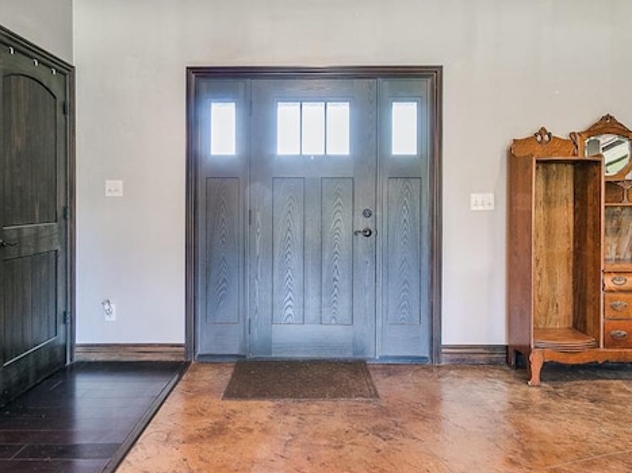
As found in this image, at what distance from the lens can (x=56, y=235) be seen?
3315mm

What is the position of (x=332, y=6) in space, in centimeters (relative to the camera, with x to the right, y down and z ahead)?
(11, -162, 347)

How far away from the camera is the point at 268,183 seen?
11.6ft

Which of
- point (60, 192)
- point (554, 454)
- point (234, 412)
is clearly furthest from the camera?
point (60, 192)

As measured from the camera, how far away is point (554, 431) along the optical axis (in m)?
2.53

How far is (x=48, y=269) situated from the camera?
3247 millimetres

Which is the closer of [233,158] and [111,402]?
[111,402]

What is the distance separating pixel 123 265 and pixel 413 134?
2256 mm

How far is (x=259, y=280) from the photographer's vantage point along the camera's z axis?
11.8ft

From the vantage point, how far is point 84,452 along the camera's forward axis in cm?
230

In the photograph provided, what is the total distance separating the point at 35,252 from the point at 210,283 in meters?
1.13

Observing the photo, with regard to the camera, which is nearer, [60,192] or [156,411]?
[156,411]

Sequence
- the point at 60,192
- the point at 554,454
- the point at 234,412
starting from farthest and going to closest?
the point at 60,192, the point at 234,412, the point at 554,454

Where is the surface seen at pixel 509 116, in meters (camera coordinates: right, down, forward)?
(1.35, -0.84, 3.50)

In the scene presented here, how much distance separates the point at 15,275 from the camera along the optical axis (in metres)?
2.88

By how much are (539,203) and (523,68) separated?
3.14 feet

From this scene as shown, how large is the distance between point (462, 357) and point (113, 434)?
230cm

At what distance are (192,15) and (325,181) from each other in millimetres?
1498

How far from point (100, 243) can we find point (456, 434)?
2621 millimetres

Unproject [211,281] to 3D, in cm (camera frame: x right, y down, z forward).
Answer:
(-75, 32, 359)

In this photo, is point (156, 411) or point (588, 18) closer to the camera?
point (156, 411)

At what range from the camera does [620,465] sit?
2.20 m

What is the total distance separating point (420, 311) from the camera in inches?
142
